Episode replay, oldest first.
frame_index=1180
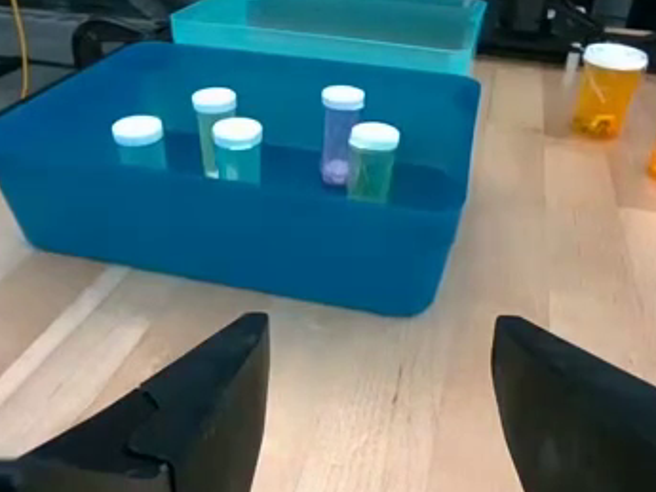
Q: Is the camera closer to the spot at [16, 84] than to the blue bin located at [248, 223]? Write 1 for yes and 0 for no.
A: 0
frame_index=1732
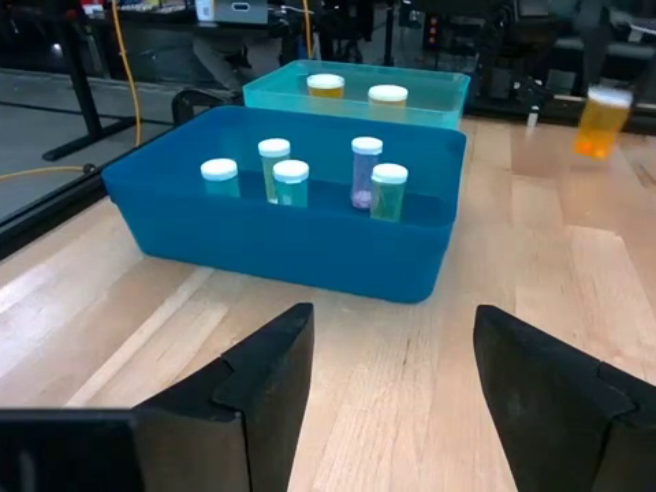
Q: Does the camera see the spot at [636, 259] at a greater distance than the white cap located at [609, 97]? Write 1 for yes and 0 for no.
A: 0
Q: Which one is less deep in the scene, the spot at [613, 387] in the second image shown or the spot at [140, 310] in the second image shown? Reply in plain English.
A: Comparing how far the spot at [613, 387] in the second image shown and the spot at [140, 310] in the second image shown are from the camera, the nearer is the spot at [613, 387] in the second image shown.
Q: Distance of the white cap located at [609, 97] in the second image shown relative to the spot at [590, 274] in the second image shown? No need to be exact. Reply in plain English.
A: Measured in 3D, the distance from the spot at [590, 274] in the second image shown to the white cap located at [609, 97] in the second image shown is 23 cm.
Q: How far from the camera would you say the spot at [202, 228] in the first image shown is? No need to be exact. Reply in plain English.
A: The distance from the camera to the spot at [202, 228] in the first image shown is 31 cm.
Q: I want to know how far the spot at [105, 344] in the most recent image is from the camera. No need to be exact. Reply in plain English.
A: Along the camera's viewing axis, the spot at [105, 344] in the most recent image is 28 cm out.
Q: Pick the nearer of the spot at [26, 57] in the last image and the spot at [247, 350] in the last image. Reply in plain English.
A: Weighing the spot at [26, 57] in the last image against the spot at [247, 350] in the last image for camera distance, the nearer is the spot at [247, 350] in the last image.
